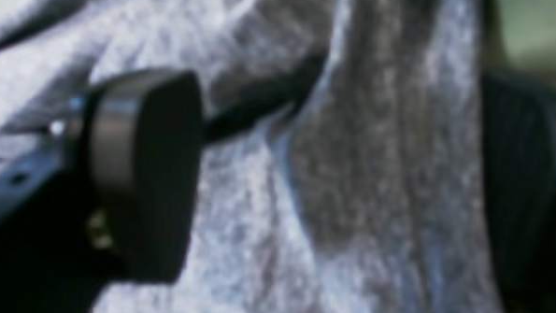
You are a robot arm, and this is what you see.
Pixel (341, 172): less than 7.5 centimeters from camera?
No.

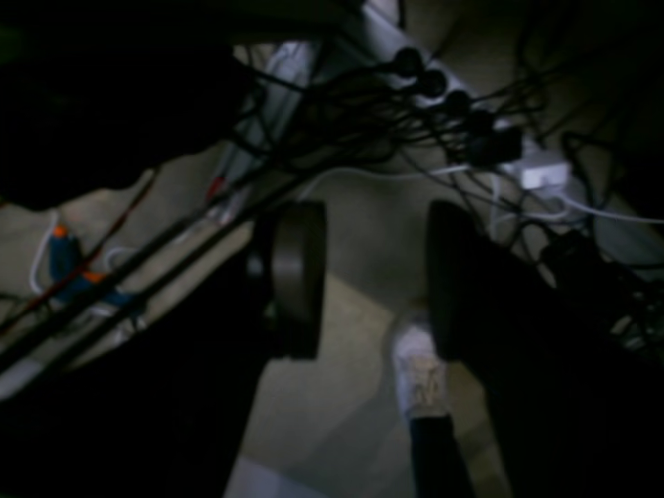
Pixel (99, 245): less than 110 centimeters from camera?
Yes.

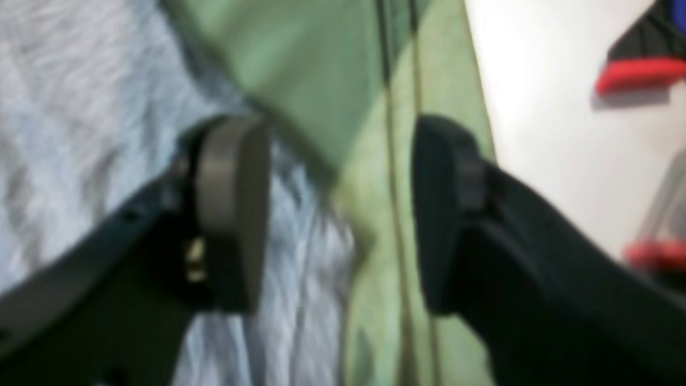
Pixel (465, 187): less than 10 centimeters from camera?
Yes.

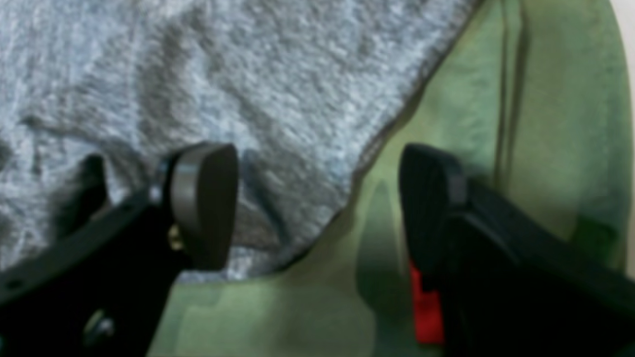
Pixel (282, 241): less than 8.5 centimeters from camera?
No.

